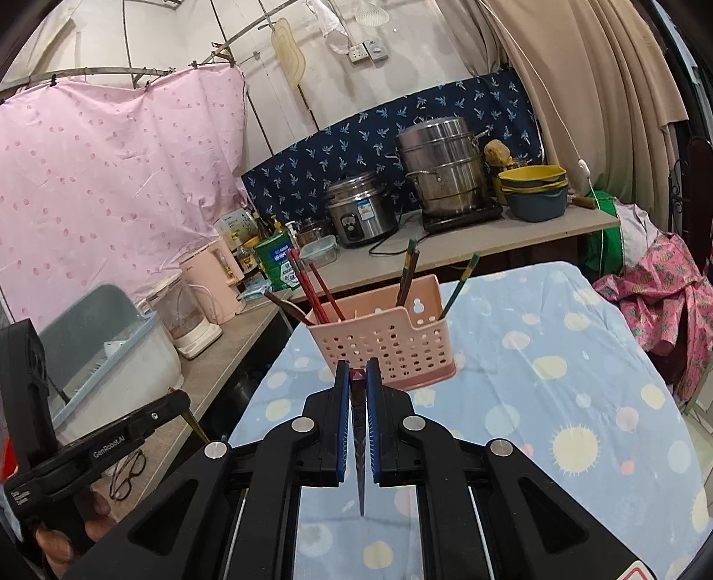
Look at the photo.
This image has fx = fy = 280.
<question>I want the one farther from the camera, the spot at pixel 173,441 or the spot at pixel 400,145.</question>
<answer>the spot at pixel 400,145</answer>
<question>How far back from the lens is the spot at pixel 167,187? Measure in centimetres. Say it as you would aloud.</question>
<answer>eighty-eight centimetres</answer>
<question>How far does the camera sit from the spot at pixel 351,530? Measure in centimetres. Say it as you would aloud.</question>
<answer>twenty-three centimetres</answer>
<question>Give me the depth of the spot at pixel 278,62. Measure in centimetres. Say it as you would aloud.</question>
<answer>one hundred eight centimetres</answer>
<question>What's the distance to the spot at pixel 271,140 from the camera position? Measure in centimetres. Say it as you would aloud.</question>
<answer>one hundred thirty-one centimetres</answer>
<question>How far away does the spot at pixel 275,154 sit from the point where this was shot? Measure in centimetres. Say it as you would aloud.</question>
<answer>one hundred twenty-four centimetres</answer>
<question>What's the spatial distance between the spot at pixel 271,140 and the spot at pixel 275,154? Measure in centimetres. Say it as you would aloud.</question>
<answer>fifteen centimetres</answer>
